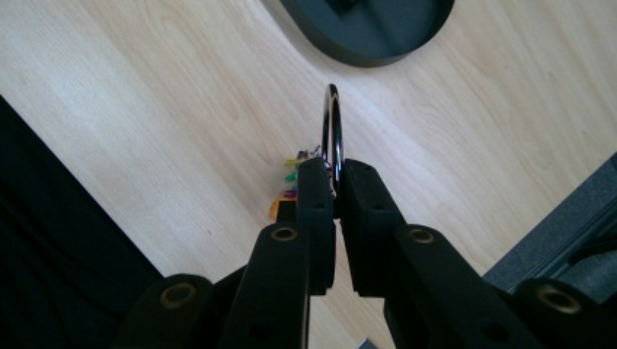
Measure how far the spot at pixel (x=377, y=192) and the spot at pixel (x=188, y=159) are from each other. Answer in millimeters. 225
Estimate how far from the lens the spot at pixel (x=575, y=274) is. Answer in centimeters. 116.3
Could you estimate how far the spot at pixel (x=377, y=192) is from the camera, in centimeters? 8.7
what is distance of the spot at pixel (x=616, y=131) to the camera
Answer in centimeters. 35.3
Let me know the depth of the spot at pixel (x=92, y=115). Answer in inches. 10.2
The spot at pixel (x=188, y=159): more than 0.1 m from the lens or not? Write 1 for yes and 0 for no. 1
